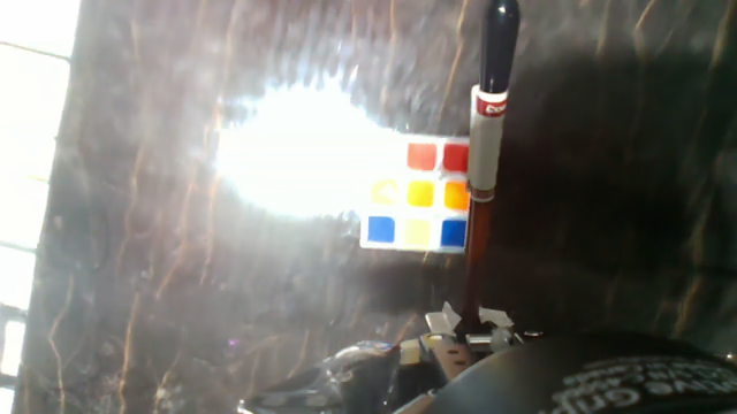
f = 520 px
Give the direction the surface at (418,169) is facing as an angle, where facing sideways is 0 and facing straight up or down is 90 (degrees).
84
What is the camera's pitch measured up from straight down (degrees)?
7
